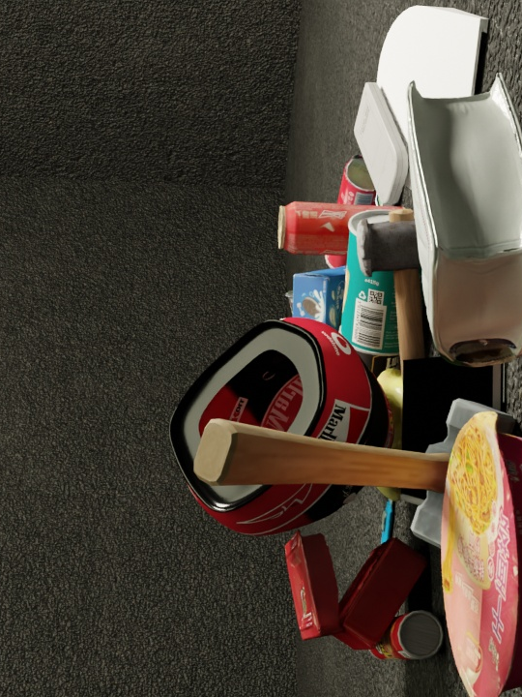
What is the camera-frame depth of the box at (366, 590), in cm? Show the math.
Edges: (287, 567), (425, 567)
True size across the line of sight ~ 16.6 cm
Apparent size = 425 - 287 = 138 px
Focal length ~ 890 px
Distance from the camera = focal length * true size / apparent size = 890 * 16.6 / 138 = 107.1 cm
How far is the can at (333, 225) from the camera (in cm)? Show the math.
Edges: (283, 205), (397, 210)
True size across the line of sight ~ 14.8 cm
Apparent size = sqrt((397 - 283)**2 + (210 - 205)**2) = 114 px
Distance from the camera = focal length * true size / apparent size = 890 * 14.8 / 114 = 115.5 cm
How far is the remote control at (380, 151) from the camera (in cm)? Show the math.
Edges: (363, 87), (400, 200)
True size across the line of sight ~ 13.9 cm
Apparent size = sqrt((400 - 363)**2 + (200 - 87)**2) = 119 px
Distance from the camera = focal length * true size / apparent size = 890 * 13.9 / 119 = 104.0 cm
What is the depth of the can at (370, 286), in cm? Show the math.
Edges: (375, 210), (384, 356)
True size across the line of sight ~ 17.3 cm
Apparent size = sqrt((384 - 375)**2 + (356 - 210)**2) = 146 px
Distance from the camera = focal length * true size / apparent size = 890 * 17.3 / 146 = 105.5 cm
